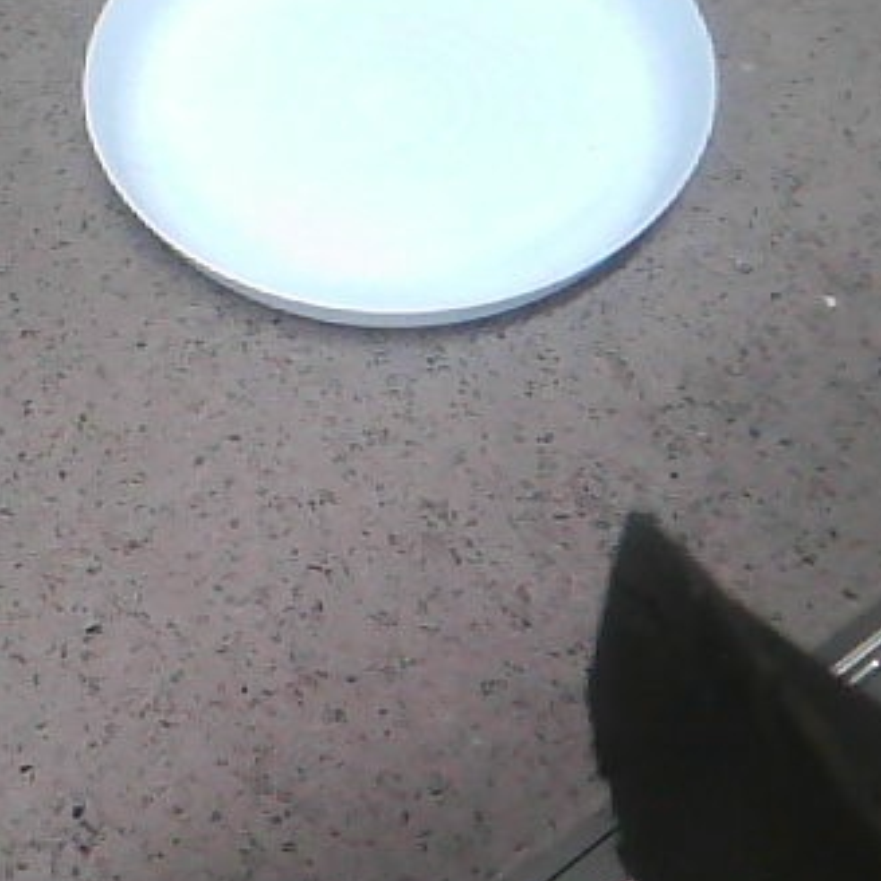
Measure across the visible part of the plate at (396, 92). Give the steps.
Actual size ≈ 18.1 cm
Opposite edges: (84, 92), (713, 92)
Apparent size = 713 - 84 = 629 px
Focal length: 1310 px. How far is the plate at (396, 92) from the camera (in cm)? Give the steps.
Depth = focal length × actual size / apparent size = 1310 × 18.1 / 629 = 37.7 cm
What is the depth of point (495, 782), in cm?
28.9
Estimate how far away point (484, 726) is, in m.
0.30
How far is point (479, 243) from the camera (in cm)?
36.8
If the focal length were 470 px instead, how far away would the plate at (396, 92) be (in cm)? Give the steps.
Depth = focal length × actual size / apparent size = 470 × 18.1 / 629 = 13.5 cm
